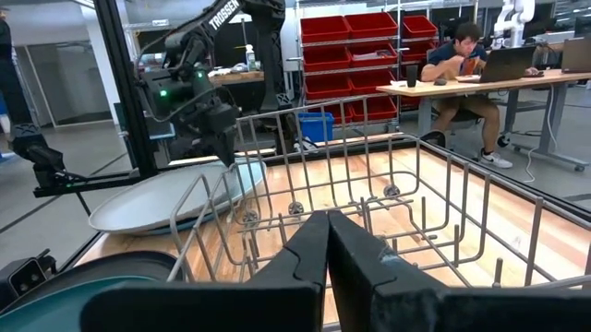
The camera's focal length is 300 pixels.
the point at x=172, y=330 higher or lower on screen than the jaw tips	lower
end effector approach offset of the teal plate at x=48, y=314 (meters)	0.119
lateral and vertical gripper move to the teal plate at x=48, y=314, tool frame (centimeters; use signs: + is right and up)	[-24.8, -17.6]
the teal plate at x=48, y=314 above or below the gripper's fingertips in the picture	below
